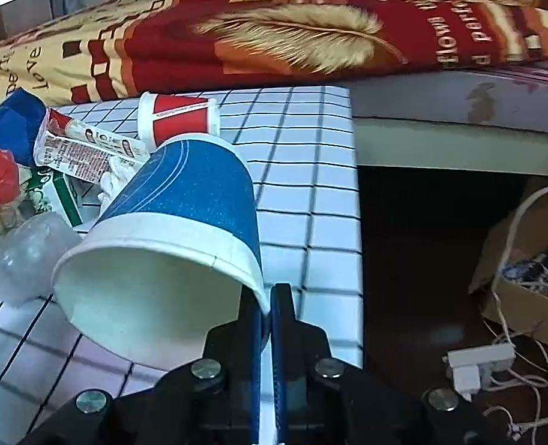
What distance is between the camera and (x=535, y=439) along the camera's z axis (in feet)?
1.49

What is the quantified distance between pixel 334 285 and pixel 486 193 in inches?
37.08

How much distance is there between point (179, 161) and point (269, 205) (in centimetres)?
17.1

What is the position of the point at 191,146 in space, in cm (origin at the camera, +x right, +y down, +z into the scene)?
(-3.4, -3.2, 15.0)

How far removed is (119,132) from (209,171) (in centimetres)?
38.3

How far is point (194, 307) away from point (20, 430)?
0.489 ft

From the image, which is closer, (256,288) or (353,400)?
(353,400)

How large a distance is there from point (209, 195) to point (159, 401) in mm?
71

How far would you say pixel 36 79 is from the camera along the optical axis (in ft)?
1.91

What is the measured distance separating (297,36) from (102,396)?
56.2 cm

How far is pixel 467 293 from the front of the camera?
0.73 meters

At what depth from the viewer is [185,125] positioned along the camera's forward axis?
360 mm

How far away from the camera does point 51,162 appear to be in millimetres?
269

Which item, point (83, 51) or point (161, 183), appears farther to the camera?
point (83, 51)

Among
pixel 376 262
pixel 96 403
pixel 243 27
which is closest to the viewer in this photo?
pixel 96 403

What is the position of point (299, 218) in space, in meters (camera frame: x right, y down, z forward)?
(0.020, -0.003, 0.291)

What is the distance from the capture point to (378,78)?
1.763 feet

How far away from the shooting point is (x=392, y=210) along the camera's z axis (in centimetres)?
96.2

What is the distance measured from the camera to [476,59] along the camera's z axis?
489 millimetres

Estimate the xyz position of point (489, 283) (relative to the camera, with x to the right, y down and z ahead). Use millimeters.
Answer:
(450, 133, 670)

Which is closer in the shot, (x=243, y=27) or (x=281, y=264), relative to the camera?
(x=281, y=264)

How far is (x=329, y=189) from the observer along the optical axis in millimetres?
317

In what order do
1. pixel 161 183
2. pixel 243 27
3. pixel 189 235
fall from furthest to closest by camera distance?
pixel 243 27
pixel 161 183
pixel 189 235
